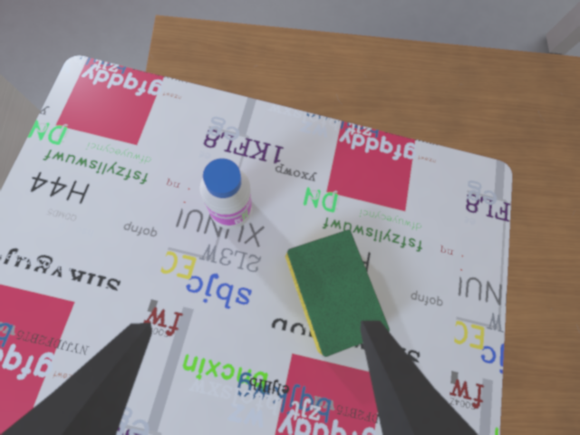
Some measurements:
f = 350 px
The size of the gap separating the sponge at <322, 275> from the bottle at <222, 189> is 53mm.
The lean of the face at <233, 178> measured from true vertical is 90°.
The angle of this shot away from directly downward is 16°.
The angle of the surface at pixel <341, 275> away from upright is 90°.
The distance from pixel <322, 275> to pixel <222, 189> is 122mm.
